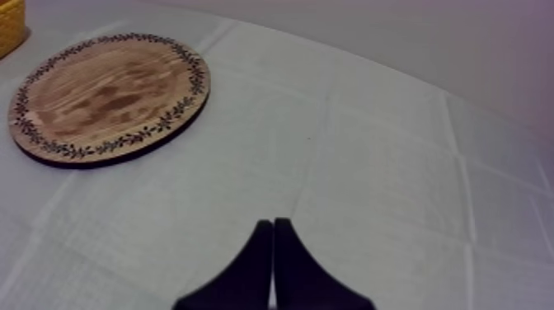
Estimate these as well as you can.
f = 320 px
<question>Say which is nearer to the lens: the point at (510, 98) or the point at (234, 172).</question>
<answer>the point at (234, 172)</answer>
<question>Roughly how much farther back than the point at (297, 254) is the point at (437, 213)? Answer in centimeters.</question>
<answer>27.7 cm</answer>
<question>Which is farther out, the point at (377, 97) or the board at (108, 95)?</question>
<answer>the point at (377, 97)</answer>
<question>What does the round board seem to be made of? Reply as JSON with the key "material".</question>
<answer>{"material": "wood"}</answer>
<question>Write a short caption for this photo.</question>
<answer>A decorated round wooden board sits on a pale, creased tablecloth in front of a dark gripper.</answer>
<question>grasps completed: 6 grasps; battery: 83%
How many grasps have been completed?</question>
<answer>6 grasps have been completed.</answer>
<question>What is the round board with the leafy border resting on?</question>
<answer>The round board is resting on a table covered with a pale cloth.</answer>
